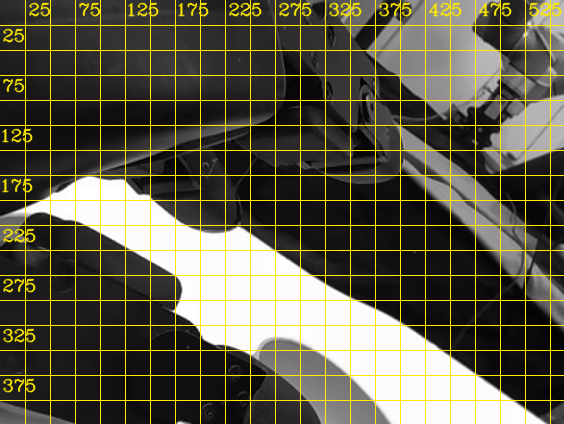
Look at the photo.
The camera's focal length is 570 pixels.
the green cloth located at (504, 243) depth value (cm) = 97
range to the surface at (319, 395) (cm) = 38
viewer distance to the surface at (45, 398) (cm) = 10
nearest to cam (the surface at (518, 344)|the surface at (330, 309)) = surface at (330, 309)
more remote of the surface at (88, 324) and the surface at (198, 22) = surface at (88, 324)
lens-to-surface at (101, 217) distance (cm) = 45
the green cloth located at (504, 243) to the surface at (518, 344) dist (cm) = 19
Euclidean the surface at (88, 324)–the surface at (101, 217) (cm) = 36
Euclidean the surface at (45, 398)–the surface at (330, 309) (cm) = 51
